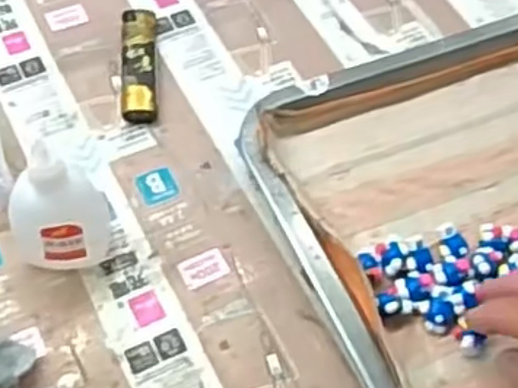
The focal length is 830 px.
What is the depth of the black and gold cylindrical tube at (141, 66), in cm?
48.6
